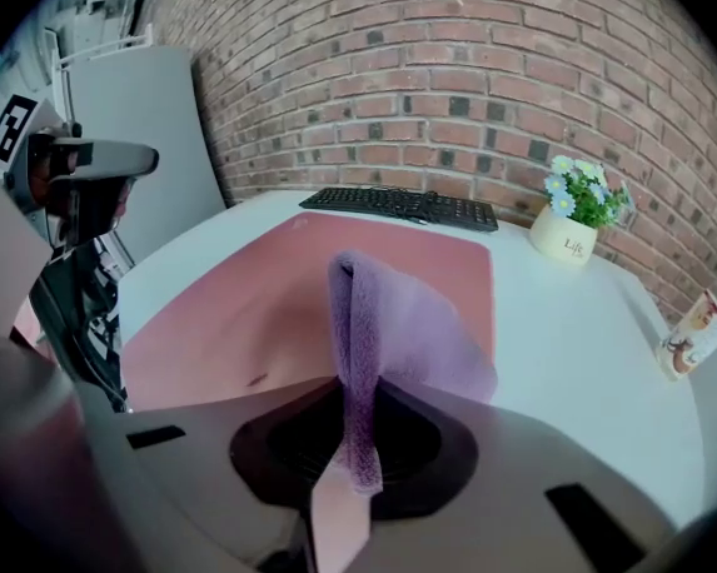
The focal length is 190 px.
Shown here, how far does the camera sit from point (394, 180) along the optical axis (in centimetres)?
45.0

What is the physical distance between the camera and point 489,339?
0.515ft

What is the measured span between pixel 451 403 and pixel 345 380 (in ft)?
0.17

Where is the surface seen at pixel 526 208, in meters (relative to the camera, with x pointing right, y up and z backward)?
(0.388, 0.180, -0.330)

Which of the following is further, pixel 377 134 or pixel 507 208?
pixel 377 134

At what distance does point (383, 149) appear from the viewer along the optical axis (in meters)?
0.41

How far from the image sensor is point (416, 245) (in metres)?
0.28

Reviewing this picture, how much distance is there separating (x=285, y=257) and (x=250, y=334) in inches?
5.53

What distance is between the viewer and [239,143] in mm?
581

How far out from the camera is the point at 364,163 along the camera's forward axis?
17.88 inches

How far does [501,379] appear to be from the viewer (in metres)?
0.13

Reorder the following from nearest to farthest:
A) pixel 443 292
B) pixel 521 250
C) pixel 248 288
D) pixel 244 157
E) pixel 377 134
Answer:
pixel 443 292 < pixel 248 288 < pixel 521 250 < pixel 377 134 < pixel 244 157

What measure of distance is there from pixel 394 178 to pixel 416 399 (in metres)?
0.50

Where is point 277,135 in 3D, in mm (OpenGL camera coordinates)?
(-273, 500, -500)

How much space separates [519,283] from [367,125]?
0.48 metres

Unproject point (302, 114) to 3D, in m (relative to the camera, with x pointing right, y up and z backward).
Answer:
(-0.167, 0.500, -0.422)

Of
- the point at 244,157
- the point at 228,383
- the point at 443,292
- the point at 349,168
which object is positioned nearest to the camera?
the point at 228,383

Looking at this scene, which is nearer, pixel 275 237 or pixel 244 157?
pixel 275 237

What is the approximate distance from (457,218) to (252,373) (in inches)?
14.96

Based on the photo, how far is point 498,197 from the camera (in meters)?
0.35

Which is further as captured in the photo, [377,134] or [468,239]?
[377,134]

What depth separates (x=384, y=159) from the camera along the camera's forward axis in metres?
0.42

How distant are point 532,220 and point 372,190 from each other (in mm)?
402
